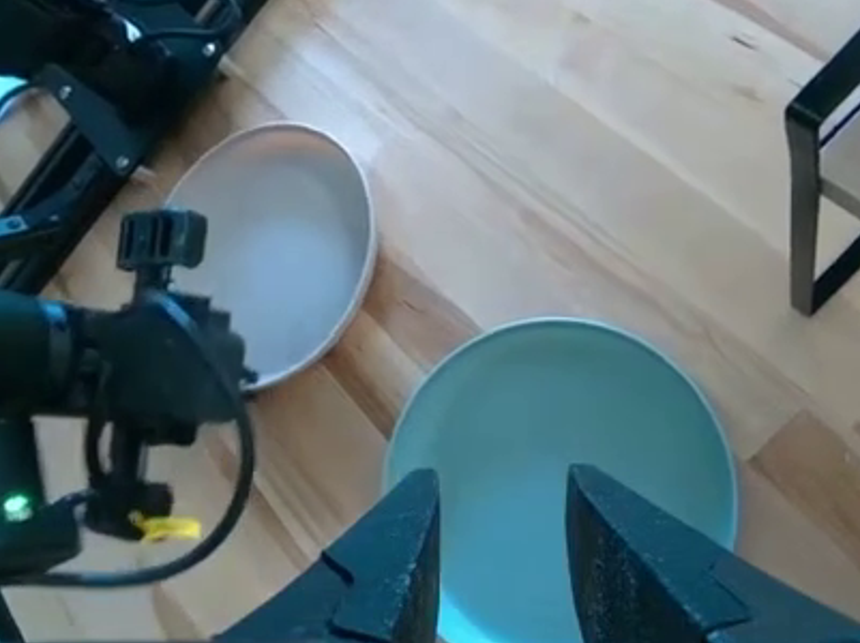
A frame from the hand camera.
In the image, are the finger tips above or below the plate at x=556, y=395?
Below.

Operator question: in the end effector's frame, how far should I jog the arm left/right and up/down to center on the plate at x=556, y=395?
Right by 5.3 centimeters, then down by 8.6 centimeters.

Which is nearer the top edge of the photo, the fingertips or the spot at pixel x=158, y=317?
The spot at pixel x=158, y=317.

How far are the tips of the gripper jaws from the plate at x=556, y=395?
Roughly 27.7 centimeters.

